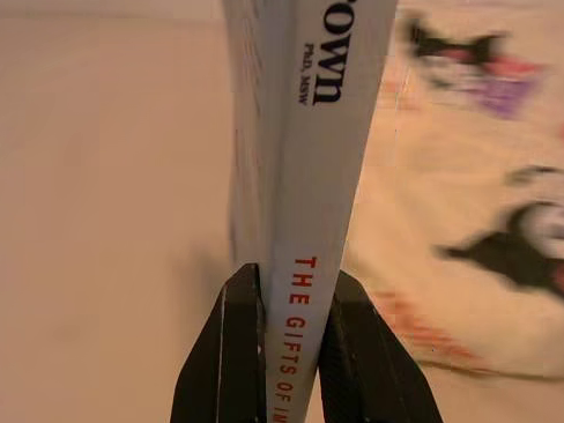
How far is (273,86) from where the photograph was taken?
64 mm

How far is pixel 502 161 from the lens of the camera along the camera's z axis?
57.0 cm

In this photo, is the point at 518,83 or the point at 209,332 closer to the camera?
the point at 209,332

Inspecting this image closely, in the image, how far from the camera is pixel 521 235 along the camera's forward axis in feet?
1.679

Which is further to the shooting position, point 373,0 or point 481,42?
point 481,42

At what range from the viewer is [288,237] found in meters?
0.071

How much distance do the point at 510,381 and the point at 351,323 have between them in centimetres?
47.8

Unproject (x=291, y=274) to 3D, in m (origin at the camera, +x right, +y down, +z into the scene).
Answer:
(0.002, 0.010, 0.075)

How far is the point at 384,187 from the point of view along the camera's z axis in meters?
0.506

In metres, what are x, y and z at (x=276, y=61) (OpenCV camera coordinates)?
(-0.001, -0.020, 0.063)

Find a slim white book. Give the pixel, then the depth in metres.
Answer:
(312, 118), 0.063 metres

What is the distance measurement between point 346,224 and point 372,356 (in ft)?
0.069

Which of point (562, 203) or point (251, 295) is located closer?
point (251, 295)

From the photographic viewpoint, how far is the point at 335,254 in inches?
2.89

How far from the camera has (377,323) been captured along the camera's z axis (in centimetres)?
8.1

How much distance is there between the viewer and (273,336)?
0.273ft

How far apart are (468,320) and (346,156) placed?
0.424 metres
